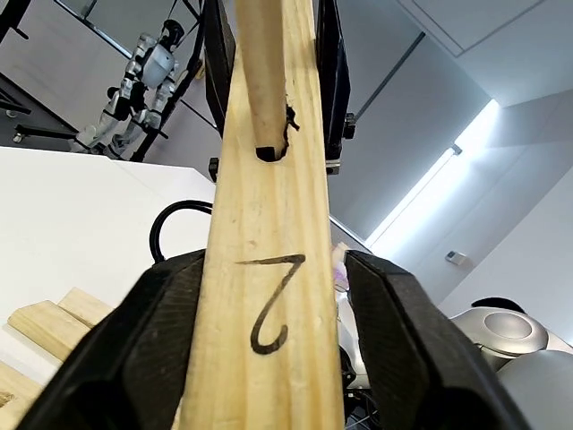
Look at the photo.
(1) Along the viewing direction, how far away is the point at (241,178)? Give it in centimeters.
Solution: 9.5 cm
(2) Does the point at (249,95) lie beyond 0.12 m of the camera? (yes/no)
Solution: no
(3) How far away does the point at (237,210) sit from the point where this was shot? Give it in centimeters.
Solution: 8.9 cm
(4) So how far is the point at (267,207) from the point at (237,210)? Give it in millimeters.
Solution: 10 mm
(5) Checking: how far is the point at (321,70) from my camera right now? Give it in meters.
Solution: 0.125 m
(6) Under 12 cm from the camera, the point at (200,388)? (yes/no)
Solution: yes
